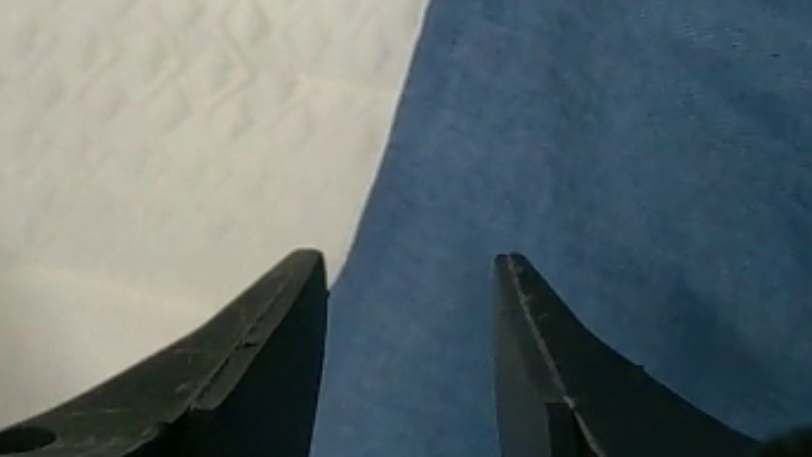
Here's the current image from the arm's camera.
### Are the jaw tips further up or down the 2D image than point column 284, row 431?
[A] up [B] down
A

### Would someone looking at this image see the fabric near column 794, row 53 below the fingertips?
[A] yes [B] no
B

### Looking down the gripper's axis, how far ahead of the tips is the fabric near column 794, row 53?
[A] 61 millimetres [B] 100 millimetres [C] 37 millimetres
A

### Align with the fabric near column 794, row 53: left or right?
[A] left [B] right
B

